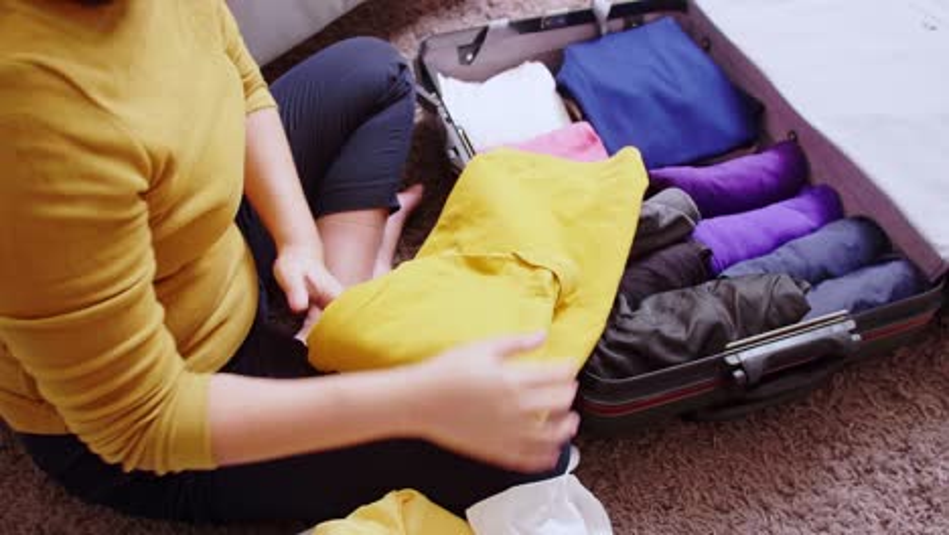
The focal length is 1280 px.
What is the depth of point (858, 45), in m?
1.765
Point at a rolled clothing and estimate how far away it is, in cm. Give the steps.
Location: (694, 323)
Endpoints: (587, 363), (808, 286)
Size in pixels = sqrt((808 - 587)^2 + (363 - 286)^2) = 234 px
True size ≈ 27.2 cm
Depth = focal length * true size / size in pixels = 1280 * 27.2 / 234 = 148.8 cm
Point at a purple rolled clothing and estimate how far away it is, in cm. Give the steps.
Location: (739, 181)
Endpoints: (651, 187), (806, 171)
Size in pixels = sqrt((806 - 651)^2 + (187 - 171)^2) = 156 px
True size ≈ 20.6 cm
Depth = focal length * true size / size in pixels = 1280 * 20.6 / 156 = 169.0 cm
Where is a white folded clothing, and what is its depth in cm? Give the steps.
Location: (505, 106)
Endpoints: (447, 108), (562, 102)
Size in pixels = sqrt((562 - 447)^2 + (108 - 102)^2) = 115 px
True size ≈ 16.3 cm
Depth = focal length * true size / size in pixels = 1280 * 16.3 / 115 = 181.4 cm
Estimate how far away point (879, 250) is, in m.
1.620
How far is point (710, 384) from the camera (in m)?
1.497
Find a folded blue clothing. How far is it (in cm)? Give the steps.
Location: (658, 96)
Endpoints: (564, 55), (755, 136)
Size in pixels = sqrt((755 - 564)^2 + (136 - 55)^2) = 207 px
True size ≈ 29.0 cm
Depth = focal length * true size / size in pixels = 1280 * 29.0 / 207 = 179.3 cm
